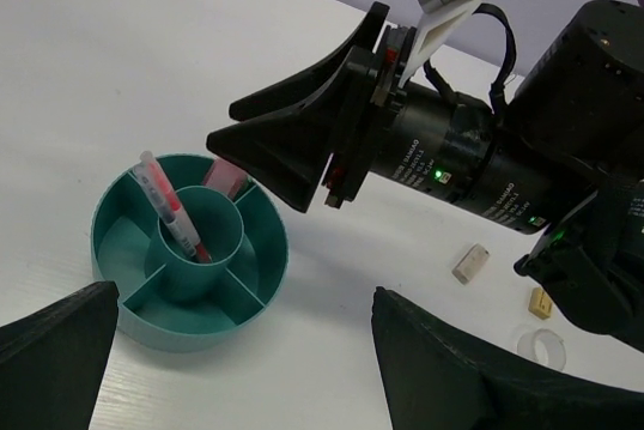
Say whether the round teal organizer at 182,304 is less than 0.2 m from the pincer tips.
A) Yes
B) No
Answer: B
